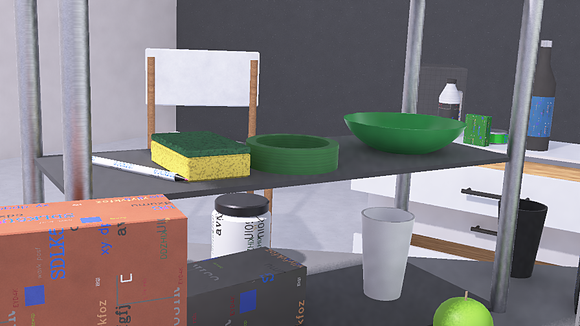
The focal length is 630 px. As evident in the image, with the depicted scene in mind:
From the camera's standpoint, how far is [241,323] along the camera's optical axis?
2.159 ft

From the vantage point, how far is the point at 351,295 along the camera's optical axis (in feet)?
2.607

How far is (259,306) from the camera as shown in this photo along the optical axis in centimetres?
66.9

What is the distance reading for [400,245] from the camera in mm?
765

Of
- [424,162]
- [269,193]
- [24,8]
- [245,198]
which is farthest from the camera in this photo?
[269,193]

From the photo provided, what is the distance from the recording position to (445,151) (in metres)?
0.758

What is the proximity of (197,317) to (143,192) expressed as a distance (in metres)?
0.165

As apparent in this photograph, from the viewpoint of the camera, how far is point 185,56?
233.3 centimetres

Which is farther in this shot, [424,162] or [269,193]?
[269,193]

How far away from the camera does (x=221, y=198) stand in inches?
34.21

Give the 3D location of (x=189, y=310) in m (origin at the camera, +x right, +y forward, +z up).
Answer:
(-0.097, 0.614, -0.142)

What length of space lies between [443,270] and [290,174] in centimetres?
40.2

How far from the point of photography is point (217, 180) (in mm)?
570

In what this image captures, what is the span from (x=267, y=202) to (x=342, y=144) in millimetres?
148

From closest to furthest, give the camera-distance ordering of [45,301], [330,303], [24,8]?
1. [45,301]
2. [24,8]
3. [330,303]

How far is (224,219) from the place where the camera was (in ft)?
2.750

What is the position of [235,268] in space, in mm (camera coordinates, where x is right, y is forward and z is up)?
(-59, 688, -114)

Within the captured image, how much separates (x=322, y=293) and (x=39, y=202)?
35.6 centimetres

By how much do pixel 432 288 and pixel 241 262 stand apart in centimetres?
27.7

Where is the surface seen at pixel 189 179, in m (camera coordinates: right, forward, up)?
(-0.088, 0.558, -0.015)

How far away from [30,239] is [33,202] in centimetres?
30.3

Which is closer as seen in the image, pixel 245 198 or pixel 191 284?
pixel 191 284

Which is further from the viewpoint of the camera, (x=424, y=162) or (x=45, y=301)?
(x=424, y=162)
